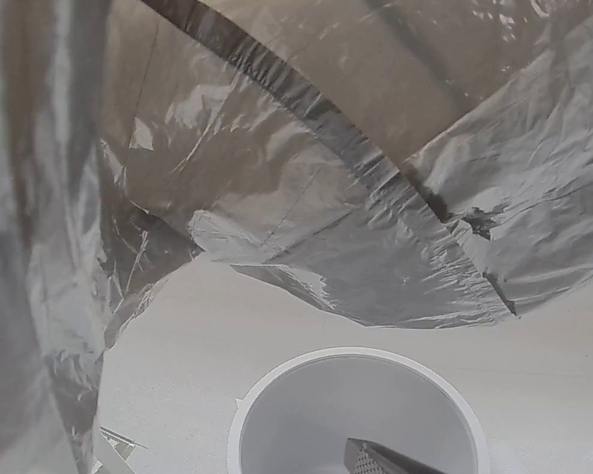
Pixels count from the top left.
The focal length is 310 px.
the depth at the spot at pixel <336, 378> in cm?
33.4 centimetres
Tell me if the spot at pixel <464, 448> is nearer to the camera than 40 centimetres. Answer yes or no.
Yes
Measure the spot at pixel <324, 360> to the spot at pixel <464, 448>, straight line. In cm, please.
16.3 centimetres
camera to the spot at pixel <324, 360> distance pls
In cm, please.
32.3 centimetres
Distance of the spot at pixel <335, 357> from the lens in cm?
32.7 centimetres
